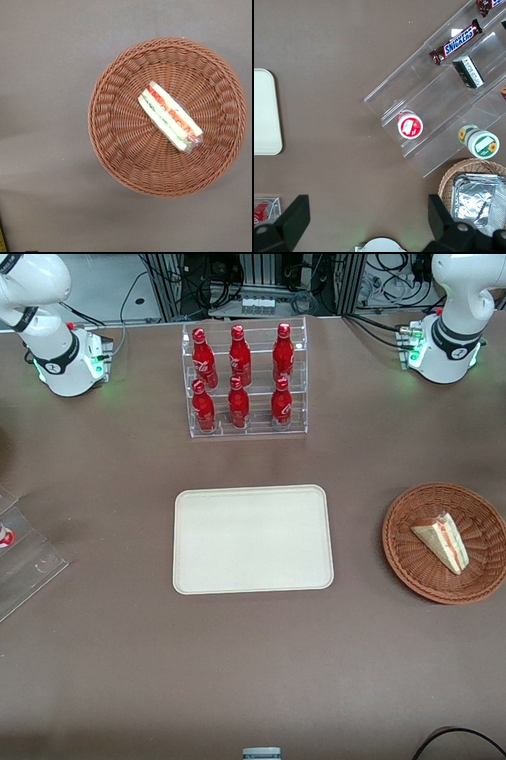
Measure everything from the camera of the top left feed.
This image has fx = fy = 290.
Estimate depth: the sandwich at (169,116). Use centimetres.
~48.4 cm

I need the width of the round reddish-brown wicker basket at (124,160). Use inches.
~11.3 in

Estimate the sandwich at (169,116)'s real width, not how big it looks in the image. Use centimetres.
~5.3 cm

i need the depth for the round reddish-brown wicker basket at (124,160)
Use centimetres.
~58.0 cm

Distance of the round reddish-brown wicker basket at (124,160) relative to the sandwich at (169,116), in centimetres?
~14.8 cm

